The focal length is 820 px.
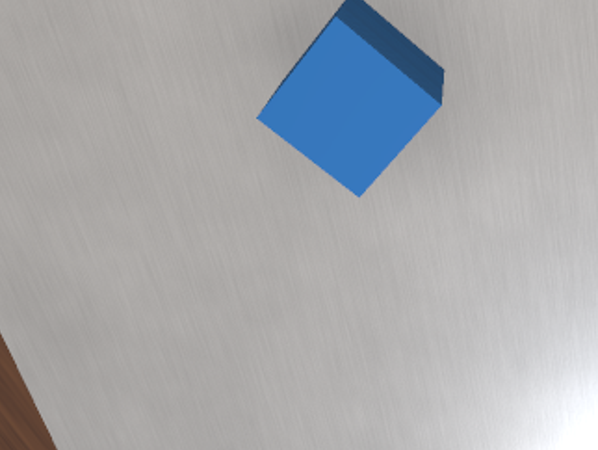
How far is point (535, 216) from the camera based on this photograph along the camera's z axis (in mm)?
294

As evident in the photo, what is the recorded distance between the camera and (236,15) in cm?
28.3

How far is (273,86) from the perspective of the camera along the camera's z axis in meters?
0.291

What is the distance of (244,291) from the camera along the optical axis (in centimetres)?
33.0

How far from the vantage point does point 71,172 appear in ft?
1.049

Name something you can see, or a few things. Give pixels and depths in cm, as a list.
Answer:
- block [355,95]: 24.6 cm

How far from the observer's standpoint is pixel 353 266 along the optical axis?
31.6 cm
